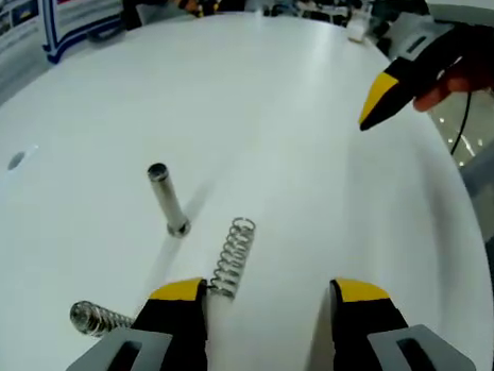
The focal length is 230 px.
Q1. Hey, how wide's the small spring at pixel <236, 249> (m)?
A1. That'd be about 0.016 m.

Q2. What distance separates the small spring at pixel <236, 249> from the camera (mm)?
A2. About 140 mm.

